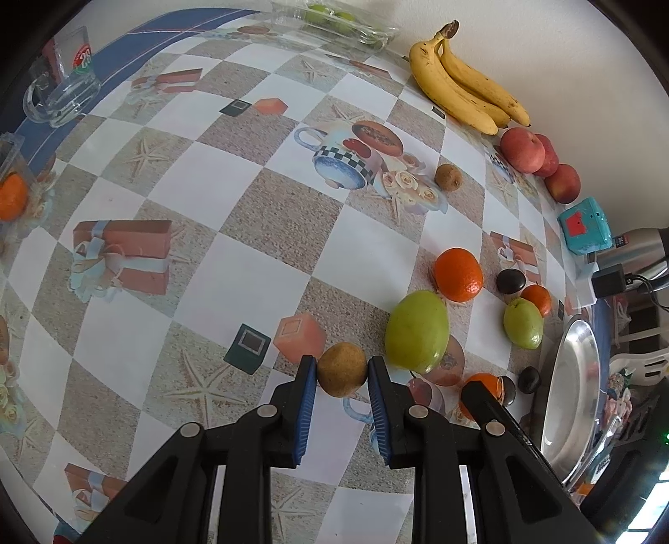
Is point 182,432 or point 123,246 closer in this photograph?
point 182,432

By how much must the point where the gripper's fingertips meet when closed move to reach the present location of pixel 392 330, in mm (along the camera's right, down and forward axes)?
(31, -14, 14)

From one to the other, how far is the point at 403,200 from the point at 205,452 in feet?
0.683

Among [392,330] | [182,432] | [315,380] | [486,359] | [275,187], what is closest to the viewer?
[182,432]

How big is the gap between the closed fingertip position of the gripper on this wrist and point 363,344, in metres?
0.034

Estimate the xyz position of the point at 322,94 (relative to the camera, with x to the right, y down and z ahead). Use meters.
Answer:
(-0.016, -0.200, 0.200)

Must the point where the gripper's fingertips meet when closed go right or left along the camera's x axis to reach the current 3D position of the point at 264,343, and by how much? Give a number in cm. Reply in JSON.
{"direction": "left", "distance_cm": 4.2}

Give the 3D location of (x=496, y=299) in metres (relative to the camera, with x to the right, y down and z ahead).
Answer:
(0.148, 0.004, 0.209)

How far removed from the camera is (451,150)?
235 mm

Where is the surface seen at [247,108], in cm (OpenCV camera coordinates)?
(-8.0, -16.4, 17.2)

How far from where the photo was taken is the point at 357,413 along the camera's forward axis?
14.8cm

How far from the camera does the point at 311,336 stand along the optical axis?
151 millimetres

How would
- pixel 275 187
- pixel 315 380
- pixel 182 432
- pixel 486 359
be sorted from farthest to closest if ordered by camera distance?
1. pixel 486 359
2. pixel 275 187
3. pixel 315 380
4. pixel 182 432

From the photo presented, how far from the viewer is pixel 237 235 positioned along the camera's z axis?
150mm

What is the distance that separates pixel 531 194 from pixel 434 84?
214mm

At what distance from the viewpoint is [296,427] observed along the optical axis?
0.237 feet

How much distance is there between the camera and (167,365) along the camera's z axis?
121mm

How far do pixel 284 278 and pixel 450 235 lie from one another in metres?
0.146

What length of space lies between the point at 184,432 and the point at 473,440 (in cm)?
9.2

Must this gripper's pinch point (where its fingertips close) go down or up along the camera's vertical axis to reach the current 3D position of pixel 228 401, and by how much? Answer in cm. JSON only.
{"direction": "down", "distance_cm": 2.6}

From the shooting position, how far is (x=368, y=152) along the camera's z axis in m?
0.198

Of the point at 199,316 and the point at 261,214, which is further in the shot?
the point at 261,214

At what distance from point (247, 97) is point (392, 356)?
249 millimetres

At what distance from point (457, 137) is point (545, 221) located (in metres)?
0.190

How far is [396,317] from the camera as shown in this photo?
146 mm

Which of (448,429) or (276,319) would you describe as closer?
(448,429)

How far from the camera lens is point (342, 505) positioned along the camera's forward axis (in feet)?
0.429
